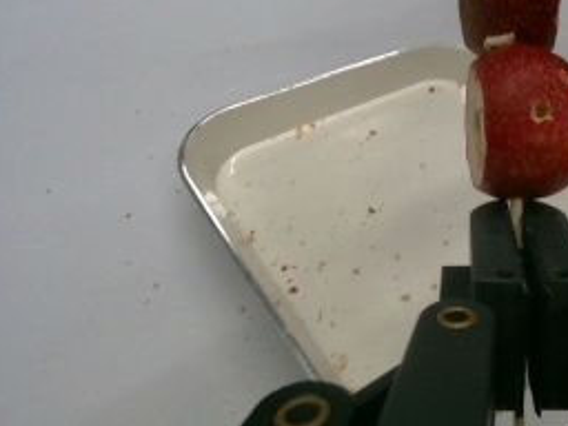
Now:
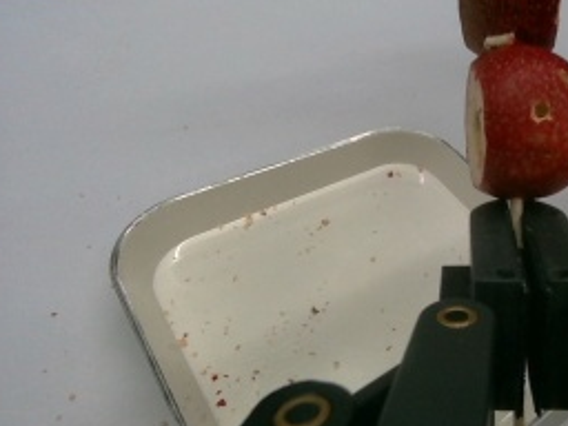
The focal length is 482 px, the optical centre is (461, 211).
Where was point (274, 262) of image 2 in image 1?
[328, 169]
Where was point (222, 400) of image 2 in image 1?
[294, 287]
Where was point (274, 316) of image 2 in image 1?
[333, 215]
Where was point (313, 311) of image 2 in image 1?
[370, 211]
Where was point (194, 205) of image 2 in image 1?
[248, 114]
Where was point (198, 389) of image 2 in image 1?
[270, 278]
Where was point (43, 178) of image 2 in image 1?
[100, 97]
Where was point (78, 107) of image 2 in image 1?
[123, 33]
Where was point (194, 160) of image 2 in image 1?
[240, 80]
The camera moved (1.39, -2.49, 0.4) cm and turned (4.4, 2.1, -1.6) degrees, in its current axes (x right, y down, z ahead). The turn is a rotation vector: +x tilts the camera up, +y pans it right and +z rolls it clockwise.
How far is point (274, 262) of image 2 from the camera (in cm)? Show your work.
In image 1: (328, 169)
Lens distortion: small
Corrected for the turn = (328, 169) rotated by (-4.4, -2.1, 1.6) degrees = (310, 202)
Shift in y = 202 - 262 = -60 px
Pixels from centre = 202 - 211 = -9 px
Depth = (focal length * move down - pixels from centre * move ahead) / shift = (482 * (-2.49) - (-9) * 0.4) / (-60) = (-1200.18 - (-3.6)) / (-60) = -1196.58 / (-60) = 19.9 cm
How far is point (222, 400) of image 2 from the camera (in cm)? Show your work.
In image 1: (294, 287)
Lens distortion: small
Corrected for the turn = (294, 287) rotated by (-4.4, -2.1, 1.6) degrees = (269, 322)
Shift in y = 322 - 400 = -78 px
Pixels from centre = 322 - 211 = 111 px
Depth = (focal length * move down - pixels from centre * move ahead) / shift = (482 * (-2.49) - 111 * 0.4) / (-78) = (-1200.18 - 44.4) / (-78) = -1244.58 / (-78) = 16.0 cm
